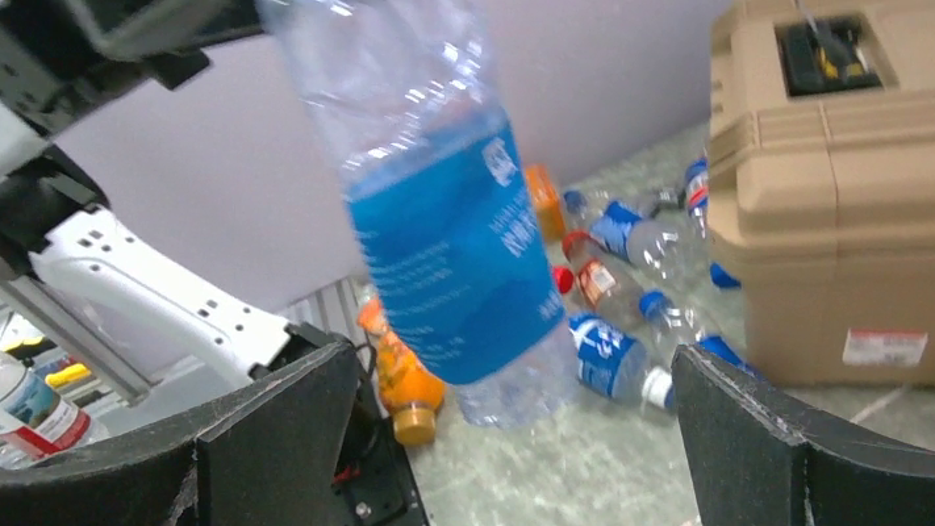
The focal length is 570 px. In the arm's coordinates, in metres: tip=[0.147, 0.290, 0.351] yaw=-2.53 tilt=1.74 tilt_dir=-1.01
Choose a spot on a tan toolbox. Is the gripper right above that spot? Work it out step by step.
Tan toolbox: at (896, 197)
Going straight down, the gripper lands: below the picture
Gap right in the picture ≈ 0.203 m
Gap up in the picture ≈ 0.202 m
Picture right, in the arm's axes = (cos(yaw), sin(yaw)) = (cos(-2.53), sin(-2.53)) = (-0.819, -0.574)
Picture up, in the arm's axes = (-sin(yaw), cos(yaw)) = (0.574, -0.819)
Move = gap right × picture right + gap up × picture up = 0.203 × (-0.819, -0.574) + 0.202 × (0.574, -0.819) = (-0.050, -0.282) m
New position = tip + move = (0.147, 0.290) + (-0.050, -0.282) = (0.097, 0.008) m
Length of the move = √((-0.050)² + (-0.282)²) = 0.286 m
Lined up (within 0.02 m)? 0.286 ≥ 0.02, so no
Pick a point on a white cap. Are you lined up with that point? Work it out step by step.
White cap: at (651, 391)
Going straight down, the gripper lands: below the picture
Gap right in the picture ≈ 0.033 m
Gap up in the picture ≈ 0.230 m
Picture right, in the arm's axes = (cos(yaw), sin(yaw)) = (cos(-2.53), sin(-2.53)) = (-0.819, -0.574)
Picture up, in the arm's axes = (-sin(yaw), cos(yaw)) = (0.574, -0.819)
Move = gap right × picture right + gap up × picture up = 0.033 × (-0.819, -0.574) + 0.230 × (0.574, -0.819) = (0.105, -0.207) m
New position = tip + move = (0.147, 0.290) + (0.105, -0.207) = (0.252, 0.083) m
Length of the move = √(0.105² + (-0.207)²) = 0.232 m
Lined up (within 0.02 m)? 0.232 ≥ 0.02, so no
